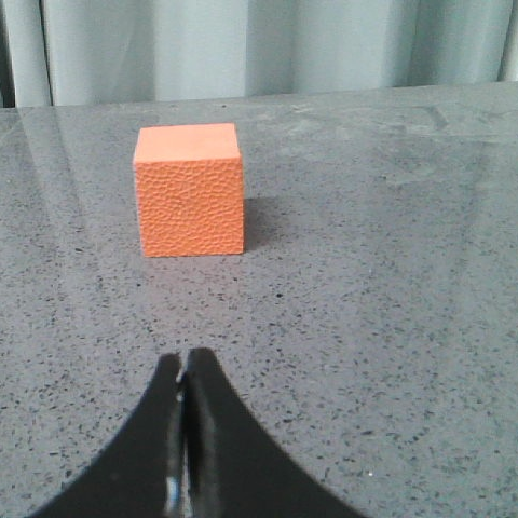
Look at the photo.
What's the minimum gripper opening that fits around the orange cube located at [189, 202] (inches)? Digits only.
2.3

